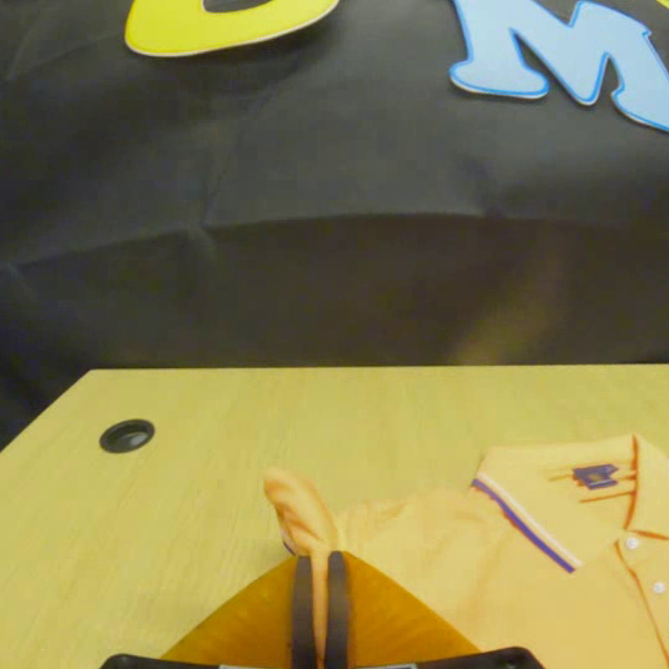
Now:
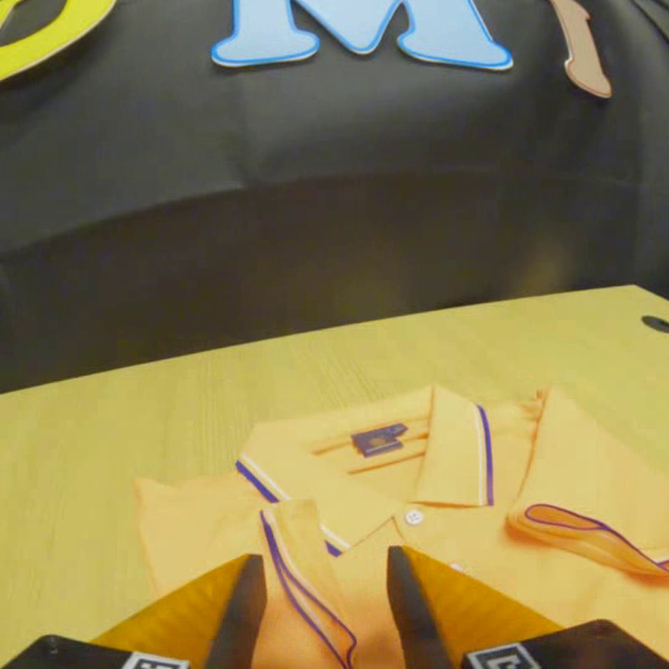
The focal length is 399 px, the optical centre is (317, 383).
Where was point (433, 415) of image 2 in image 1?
[638, 460]
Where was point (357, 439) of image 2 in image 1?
[577, 473]
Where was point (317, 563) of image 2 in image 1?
[558, 578]
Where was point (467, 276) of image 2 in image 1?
[646, 333]
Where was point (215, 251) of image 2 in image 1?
[441, 270]
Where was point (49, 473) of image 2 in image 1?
[256, 461]
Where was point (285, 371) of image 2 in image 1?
[500, 398]
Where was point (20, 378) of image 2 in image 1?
[197, 356]
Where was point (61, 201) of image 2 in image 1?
[289, 188]
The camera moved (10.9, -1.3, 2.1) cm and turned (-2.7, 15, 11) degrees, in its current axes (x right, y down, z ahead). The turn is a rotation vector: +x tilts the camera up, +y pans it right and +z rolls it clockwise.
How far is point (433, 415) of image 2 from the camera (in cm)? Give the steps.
Same point in image 1: (638, 460)
Lens distortion: too large to triangulate
Depth by eye ~ 26.3 cm
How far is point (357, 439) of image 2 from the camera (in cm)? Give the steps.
Same point in image 1: (577, 473)
Lens distortion: too large to triangulate
Depth by eye ~ 26.9 cm
